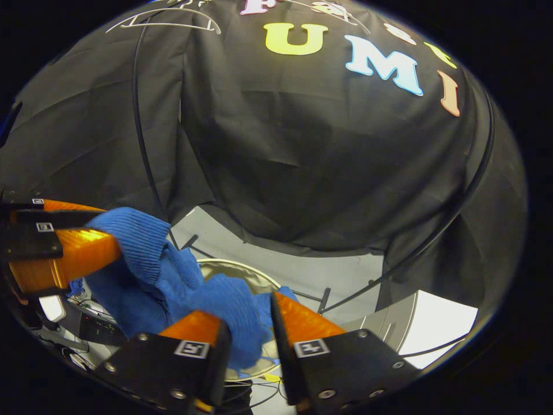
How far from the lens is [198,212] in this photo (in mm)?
1120

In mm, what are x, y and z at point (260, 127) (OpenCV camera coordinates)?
(-59, -398, 741)

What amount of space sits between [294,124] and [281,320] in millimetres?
775

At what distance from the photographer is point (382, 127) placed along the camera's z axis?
61.3cm

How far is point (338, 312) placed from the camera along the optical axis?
2.584ft

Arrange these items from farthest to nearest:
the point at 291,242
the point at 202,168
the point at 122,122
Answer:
the point at 291,242 → the point at 202,168 → the point at 122,122

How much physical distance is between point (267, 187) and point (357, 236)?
641mm

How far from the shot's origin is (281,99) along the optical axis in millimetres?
655

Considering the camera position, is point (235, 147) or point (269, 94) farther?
point (235, 147)

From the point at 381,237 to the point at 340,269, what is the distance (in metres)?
0.347

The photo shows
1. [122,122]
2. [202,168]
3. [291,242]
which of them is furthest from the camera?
[291,242]

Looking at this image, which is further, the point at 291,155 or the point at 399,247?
the point at 399,247

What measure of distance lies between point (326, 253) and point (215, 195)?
771 mm

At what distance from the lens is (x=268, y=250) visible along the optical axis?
104.8 cm

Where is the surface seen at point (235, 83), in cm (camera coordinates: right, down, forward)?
(-15.9, -64.7, 64.8)

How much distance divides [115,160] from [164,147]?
284 mm

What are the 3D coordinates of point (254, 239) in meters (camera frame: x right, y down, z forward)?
(-0.126, 0.215, 1.074)

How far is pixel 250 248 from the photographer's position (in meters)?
1.033

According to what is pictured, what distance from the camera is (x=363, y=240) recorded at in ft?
3.525

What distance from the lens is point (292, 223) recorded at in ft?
3.317

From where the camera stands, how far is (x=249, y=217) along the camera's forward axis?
3.336 feet

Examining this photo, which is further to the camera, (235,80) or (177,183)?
(177,183)

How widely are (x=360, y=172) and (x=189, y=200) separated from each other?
3.142ft
